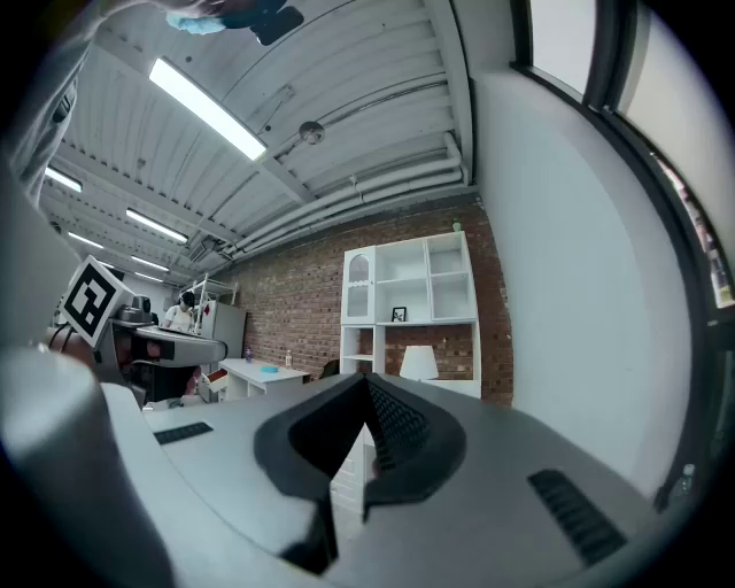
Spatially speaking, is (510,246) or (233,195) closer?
(510,246)

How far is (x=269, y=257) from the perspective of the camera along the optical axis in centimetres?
265.8

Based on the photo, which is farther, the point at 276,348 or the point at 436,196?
the point at 276,348

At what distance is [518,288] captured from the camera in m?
0.95

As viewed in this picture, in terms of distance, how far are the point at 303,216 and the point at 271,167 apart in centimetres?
69.8

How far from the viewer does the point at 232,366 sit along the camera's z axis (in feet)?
5.18

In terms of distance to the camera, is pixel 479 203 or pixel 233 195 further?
pixel 233 195

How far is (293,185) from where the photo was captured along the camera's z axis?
1.78 meters

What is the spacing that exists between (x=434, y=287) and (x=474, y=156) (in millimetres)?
1315

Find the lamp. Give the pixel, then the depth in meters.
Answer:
[417, 363], 0.886 meters

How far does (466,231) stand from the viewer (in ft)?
4.69

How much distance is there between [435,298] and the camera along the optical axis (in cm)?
135.4

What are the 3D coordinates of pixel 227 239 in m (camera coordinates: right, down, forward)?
(-2.655, -0.981, 2.698)

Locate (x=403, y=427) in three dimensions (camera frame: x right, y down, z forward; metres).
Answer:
(0.017, 0.064, 0.068)

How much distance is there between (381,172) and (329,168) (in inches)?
23.69

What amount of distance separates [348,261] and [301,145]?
1337mm

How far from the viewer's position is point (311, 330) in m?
1.89

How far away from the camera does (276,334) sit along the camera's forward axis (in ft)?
6.97
